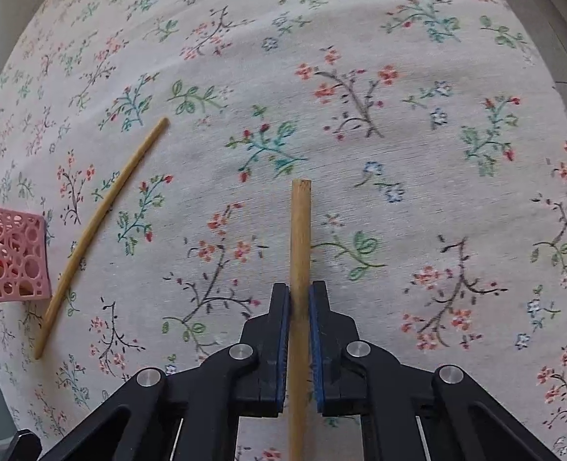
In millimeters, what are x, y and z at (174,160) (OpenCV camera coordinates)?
(-64, -40, 164)

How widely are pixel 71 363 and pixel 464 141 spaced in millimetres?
305

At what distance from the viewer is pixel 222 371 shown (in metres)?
0.069

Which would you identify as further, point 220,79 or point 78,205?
point 78,205

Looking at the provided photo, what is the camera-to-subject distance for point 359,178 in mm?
139

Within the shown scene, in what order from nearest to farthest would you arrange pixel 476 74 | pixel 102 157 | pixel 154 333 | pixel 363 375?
pixel 363 375 → pixel 476 74 → pixel 154 333 → pixel 102 157

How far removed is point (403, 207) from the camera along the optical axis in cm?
13.3

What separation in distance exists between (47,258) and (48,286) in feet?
0.076

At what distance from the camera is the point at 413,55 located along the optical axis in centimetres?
13.4

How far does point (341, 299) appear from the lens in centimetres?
13.7

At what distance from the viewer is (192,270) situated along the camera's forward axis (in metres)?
0.156

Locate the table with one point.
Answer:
[406, 31]

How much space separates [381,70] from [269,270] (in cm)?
12.1

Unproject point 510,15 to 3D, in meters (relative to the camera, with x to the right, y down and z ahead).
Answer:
(0.151, -0.144, 0.118)

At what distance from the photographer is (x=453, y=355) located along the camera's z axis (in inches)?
4.77

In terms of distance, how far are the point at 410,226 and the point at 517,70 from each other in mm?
120

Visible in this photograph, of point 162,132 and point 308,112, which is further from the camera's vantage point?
point 162,132

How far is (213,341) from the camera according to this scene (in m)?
0.150
